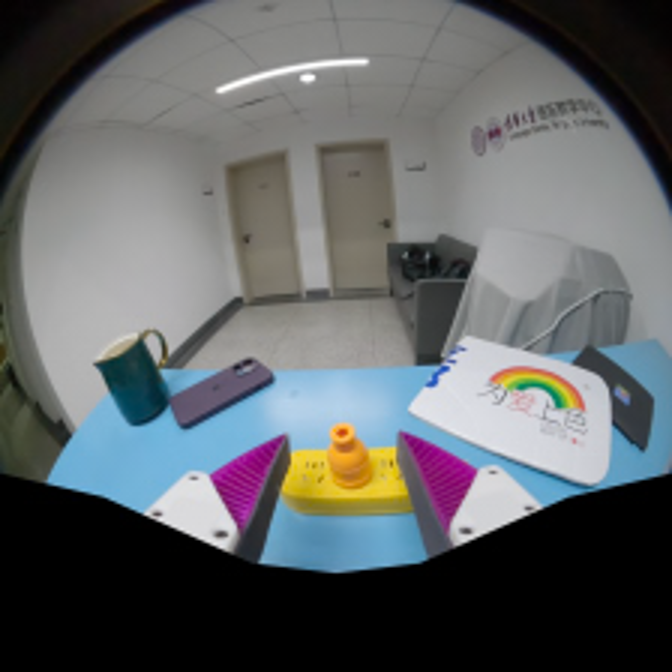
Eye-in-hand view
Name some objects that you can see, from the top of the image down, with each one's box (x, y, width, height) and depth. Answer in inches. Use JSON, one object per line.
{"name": "beige door", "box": [321, 144, 75, 147], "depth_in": 122.1}
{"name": "beige door", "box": [228, 156, 72, 144], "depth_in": 126.1}
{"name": "gray sofa", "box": [387, 234, 90, 129], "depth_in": 59.4}
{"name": "black bag", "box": [402, 246, 39, 36], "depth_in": 91.1}
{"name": "black bag", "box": [441, 258, 30, 21], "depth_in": 69.4}
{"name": "green ceramic mug", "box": [93, 330, 75, 96], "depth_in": 11.0}
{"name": "purple smartphone", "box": [171, 357, 102, 72], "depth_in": 15.0}
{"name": "orange plastic bottle", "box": [327, 423, 45, 66], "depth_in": 6.8}
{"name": "yellow power strip", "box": [282, 447, 129, 69], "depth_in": 7.3}

